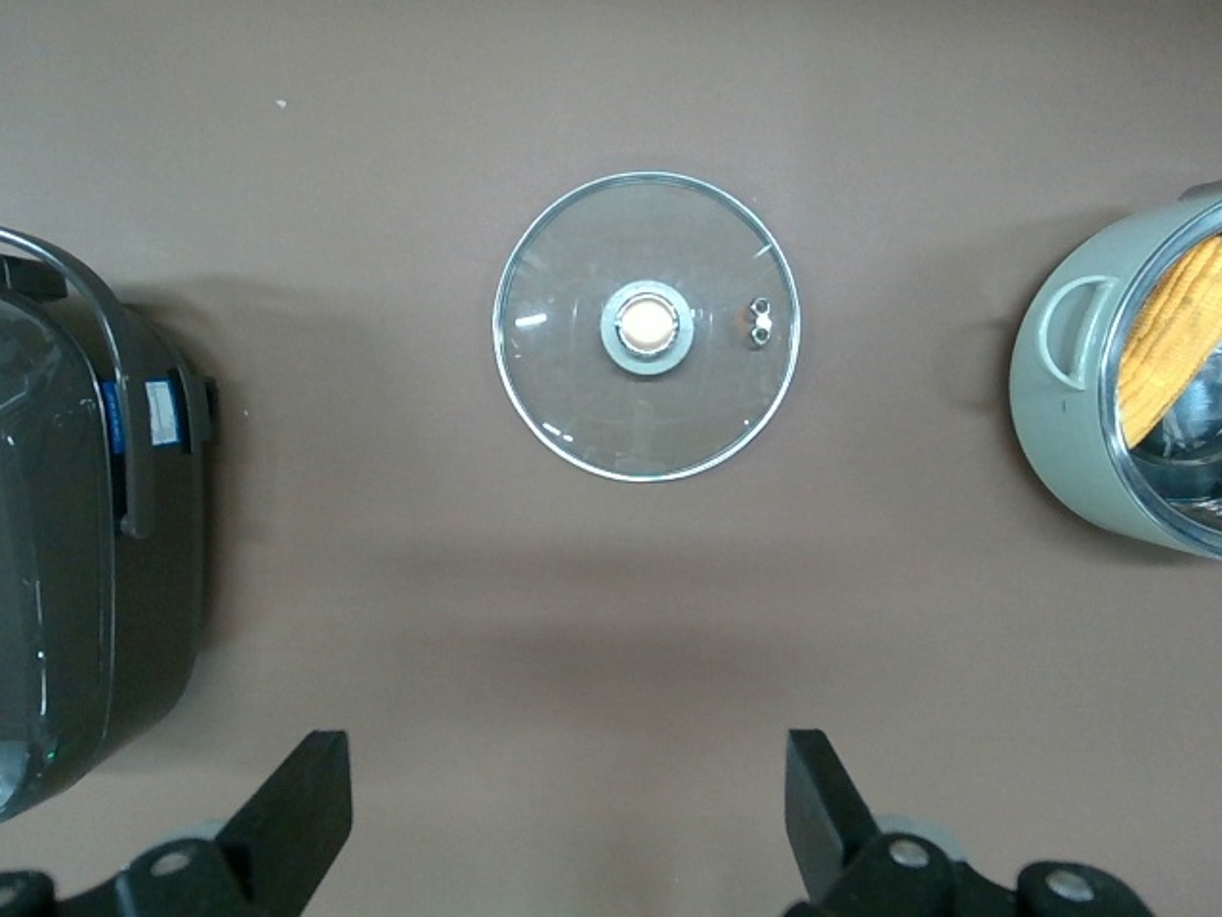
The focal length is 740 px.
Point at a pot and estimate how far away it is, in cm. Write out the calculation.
Pixel: (1070, 411)
Edges: (1116, 224), (1116, 532)
Apparent size = 532 - 224 = 308 px
Actual size ≈ 21.8 cm
Depth = focal length × actual size / apparent size = 740 × 21.8 / 308 = 52.4 cm
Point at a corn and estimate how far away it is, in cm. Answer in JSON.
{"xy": [1169, 323], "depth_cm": 49.9}
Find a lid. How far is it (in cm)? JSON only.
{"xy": [646, 323], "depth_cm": 55.4}
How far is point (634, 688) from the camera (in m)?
0.62
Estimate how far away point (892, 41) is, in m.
0.55
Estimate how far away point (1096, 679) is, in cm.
60.2
